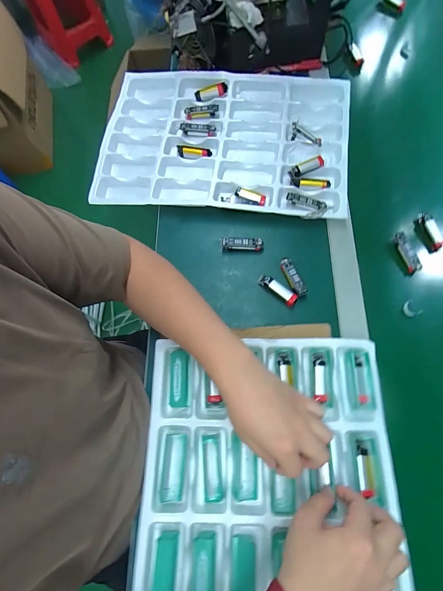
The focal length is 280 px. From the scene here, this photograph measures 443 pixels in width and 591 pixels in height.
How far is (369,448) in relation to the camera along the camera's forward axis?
1.100 ft

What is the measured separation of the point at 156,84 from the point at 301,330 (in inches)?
24.52

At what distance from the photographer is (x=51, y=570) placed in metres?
0.22

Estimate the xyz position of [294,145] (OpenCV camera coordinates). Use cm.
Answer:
(14.0, -27.8, 55.9)

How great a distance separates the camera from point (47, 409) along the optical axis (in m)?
0.23

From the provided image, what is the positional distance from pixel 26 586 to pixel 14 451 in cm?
11.2

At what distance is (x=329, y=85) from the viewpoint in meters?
0.59

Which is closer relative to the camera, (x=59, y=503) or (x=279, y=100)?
(x=59, y=503)

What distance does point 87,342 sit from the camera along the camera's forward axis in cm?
29.6

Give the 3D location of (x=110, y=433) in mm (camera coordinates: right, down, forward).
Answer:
(-131, 166, 316)

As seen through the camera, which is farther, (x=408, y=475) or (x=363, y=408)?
(x=408, y=475)

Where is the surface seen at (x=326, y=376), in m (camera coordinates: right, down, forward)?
(0.147, 0.115, 0.371)

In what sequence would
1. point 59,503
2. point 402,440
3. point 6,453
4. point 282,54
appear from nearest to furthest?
1. point 6,453
2. point 59,503
3. point 402,440
4. point 282,54

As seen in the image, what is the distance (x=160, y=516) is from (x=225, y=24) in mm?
831

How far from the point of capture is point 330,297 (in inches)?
17.29

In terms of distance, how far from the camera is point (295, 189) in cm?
50.4

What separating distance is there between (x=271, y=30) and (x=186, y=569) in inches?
35.99

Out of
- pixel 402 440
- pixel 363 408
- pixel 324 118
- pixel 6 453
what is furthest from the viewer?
pixel 324 118

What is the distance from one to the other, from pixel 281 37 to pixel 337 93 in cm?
16.6

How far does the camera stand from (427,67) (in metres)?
0.97

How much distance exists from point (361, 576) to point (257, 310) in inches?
12.68

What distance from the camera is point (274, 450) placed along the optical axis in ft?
0.91

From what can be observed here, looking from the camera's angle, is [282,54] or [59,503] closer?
[59,503]
